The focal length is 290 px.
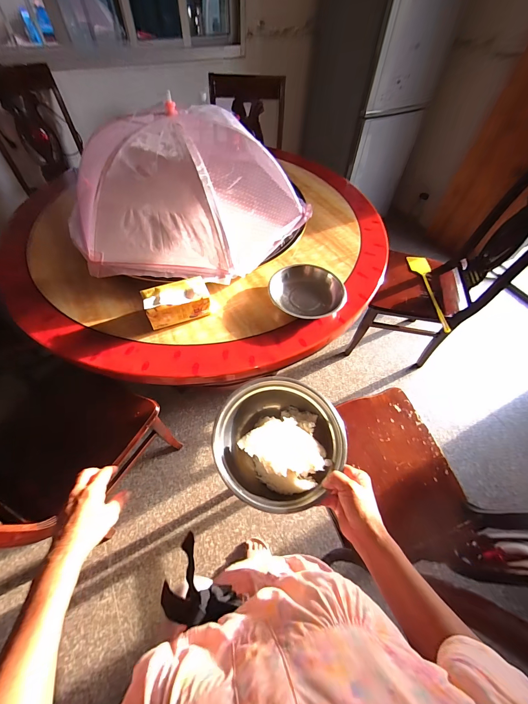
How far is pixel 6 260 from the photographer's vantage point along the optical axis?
2.795ft

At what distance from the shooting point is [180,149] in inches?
28.23

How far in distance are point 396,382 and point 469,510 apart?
831mm

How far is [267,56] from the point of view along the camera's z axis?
1.678 m

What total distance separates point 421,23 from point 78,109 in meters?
1.722

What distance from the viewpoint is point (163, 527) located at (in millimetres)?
1152

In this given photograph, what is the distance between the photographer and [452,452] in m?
1.318

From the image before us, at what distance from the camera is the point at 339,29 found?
1538 mm

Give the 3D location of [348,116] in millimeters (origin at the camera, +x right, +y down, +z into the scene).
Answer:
(497, -1379, 1701)

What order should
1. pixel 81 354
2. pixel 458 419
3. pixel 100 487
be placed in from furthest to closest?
pixel 458 419
pixel 81 354
pixel 100 487

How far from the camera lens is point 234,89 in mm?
1384

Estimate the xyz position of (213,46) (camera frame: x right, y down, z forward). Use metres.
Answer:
(-0.275, -1.658, 1.577)

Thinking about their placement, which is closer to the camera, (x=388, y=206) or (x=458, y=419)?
(x=458, y=419)

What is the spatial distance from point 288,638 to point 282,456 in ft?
0.703

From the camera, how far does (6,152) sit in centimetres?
145.8

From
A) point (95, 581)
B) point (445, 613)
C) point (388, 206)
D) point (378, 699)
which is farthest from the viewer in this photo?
point (388, 206)

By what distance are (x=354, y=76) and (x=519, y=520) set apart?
2090mm

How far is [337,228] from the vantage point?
1022 millimetres

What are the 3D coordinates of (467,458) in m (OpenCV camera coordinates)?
(0.911, 0.477, 1.302)

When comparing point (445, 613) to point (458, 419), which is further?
point (458, 419)

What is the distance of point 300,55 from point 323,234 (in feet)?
4.878

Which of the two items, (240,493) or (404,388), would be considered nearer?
(240,493)

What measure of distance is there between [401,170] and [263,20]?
118.2 cm
